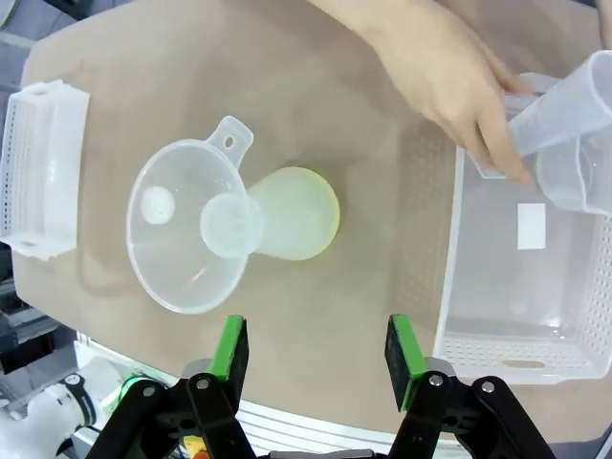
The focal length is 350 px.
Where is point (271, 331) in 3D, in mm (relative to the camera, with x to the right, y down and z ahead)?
(-46, 122, 427)

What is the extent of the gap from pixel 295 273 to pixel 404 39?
0.923ft

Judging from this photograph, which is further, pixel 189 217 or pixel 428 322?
pixel 428 322

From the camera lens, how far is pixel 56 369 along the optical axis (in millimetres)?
1907

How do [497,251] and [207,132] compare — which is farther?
[207,132]

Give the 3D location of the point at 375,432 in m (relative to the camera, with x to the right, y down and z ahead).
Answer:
(0.120, 0.352, 0.544)

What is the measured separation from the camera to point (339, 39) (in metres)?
0.363

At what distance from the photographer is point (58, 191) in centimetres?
45.7

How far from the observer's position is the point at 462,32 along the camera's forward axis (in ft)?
0.647

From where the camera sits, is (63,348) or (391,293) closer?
(391,293)

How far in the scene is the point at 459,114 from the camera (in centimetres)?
21.1

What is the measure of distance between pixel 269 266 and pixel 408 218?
173 mm

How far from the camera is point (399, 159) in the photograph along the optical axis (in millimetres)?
362

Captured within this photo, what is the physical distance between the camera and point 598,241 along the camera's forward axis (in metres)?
0.305

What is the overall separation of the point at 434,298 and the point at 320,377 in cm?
17.3

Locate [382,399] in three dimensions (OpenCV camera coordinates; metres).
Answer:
(0.094, 0.206, 0.397)

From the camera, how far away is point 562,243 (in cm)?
31.9

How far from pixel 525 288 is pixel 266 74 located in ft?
1.294

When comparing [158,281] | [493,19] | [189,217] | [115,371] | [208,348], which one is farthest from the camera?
[115,371]

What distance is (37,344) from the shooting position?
1.711 meters

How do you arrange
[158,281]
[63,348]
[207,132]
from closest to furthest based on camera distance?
[158,281], [207,132], [63,348]

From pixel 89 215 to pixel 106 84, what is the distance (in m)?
0.217

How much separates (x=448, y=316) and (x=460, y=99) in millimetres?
248
